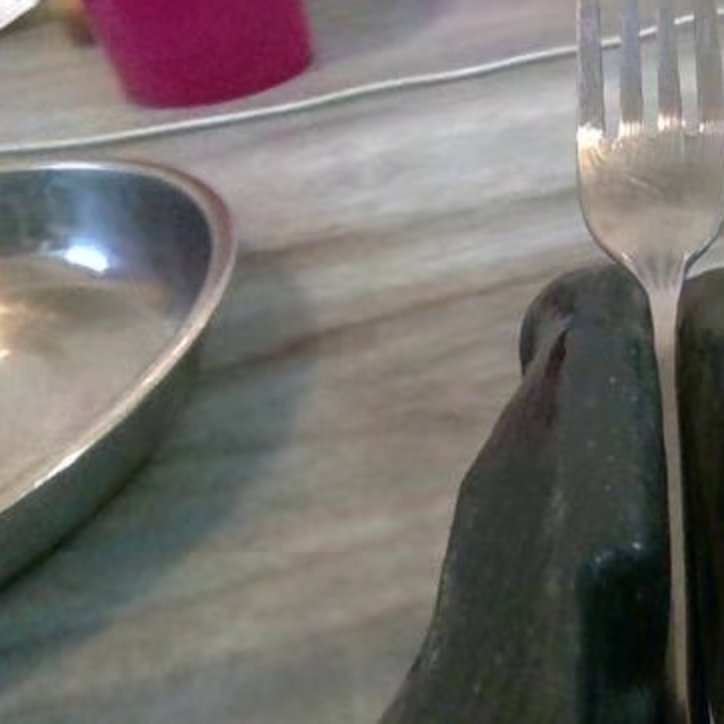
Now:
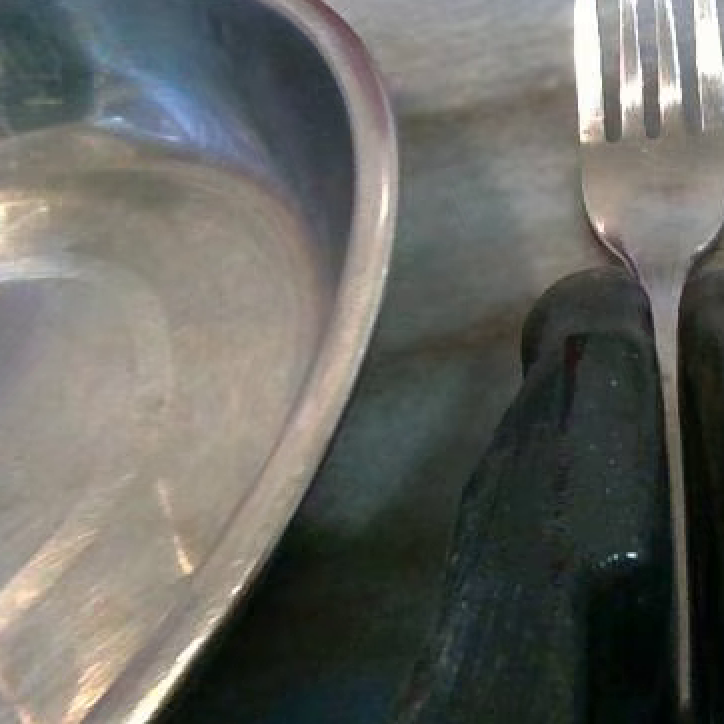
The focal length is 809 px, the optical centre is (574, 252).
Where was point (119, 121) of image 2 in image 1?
[58, 258]
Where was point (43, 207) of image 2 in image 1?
out of view
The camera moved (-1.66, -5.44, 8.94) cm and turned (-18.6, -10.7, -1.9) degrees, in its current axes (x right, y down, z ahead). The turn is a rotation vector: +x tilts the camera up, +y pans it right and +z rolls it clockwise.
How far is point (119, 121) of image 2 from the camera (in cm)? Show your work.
Match in image 1: (58, 258)
Lens distortion: small
Without the rotation = (58, 258) rotated by (18.6, 10.7, 1.9) degrees = (235, -16)
Shift in y = -16 − 121 = -137 px
Pixels from centre = -16 − 252 = -268 px
Depth = (focal length × move down − pixels from centre × move ahead) / shift = (809 × (-5.44) − (-268) × 8.94) / (-137) = (-4400.96 − (-2395.92)) / (-137) = -2005.04 / (-137) = 14.6 cm
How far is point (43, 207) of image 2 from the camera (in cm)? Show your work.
Match in image 1: out of view, so can't triangulate
Depth by eye ≈ 15.0 cm
